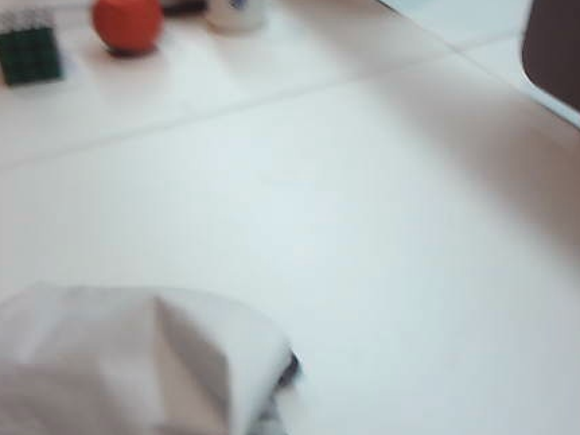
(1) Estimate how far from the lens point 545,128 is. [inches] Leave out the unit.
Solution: 21.8
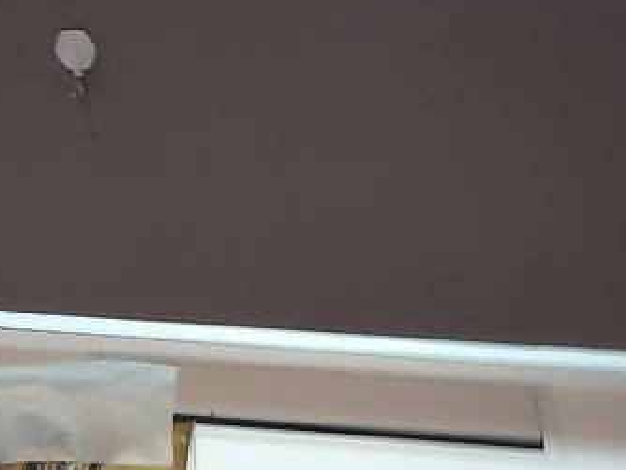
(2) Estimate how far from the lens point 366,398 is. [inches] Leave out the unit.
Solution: 26.5
